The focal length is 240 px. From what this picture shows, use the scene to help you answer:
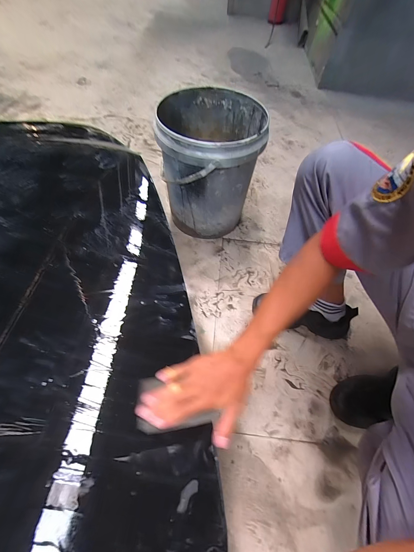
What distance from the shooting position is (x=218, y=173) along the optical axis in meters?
0.636

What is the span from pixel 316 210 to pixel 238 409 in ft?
1.237

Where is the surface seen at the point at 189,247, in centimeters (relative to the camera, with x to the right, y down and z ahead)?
(-6.3, -10.2, 86.4)

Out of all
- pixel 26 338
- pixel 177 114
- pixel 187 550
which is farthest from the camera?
pixel 177 114

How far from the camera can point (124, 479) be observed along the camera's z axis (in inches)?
12.82

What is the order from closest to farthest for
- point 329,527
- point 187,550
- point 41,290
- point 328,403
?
point 187,550 < point 41,290 < point 329,527 < point 328,403

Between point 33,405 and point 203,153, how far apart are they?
1.941ft

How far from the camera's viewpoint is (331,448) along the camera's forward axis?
0.575 metres

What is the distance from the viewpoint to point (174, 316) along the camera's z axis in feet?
1.499

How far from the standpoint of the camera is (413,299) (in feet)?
1.392

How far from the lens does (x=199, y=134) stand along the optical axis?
82.2cm

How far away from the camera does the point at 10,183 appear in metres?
0.593

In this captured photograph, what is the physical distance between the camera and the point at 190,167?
2.053 ft

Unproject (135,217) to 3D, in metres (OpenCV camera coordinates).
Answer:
(-0.172, -0.141, 0.579)

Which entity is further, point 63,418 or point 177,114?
point 177,114

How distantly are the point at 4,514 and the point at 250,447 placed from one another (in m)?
0.459

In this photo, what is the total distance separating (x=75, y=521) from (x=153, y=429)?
12.9 cm

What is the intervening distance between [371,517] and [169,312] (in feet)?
1.322

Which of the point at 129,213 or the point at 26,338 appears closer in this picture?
the point at 26,338

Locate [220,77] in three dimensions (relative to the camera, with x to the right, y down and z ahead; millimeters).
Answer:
(95, -1424, 1726)

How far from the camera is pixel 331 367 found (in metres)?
0.674

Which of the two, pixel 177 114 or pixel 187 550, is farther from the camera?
pixel 177 114

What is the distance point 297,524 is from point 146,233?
701 millimetres
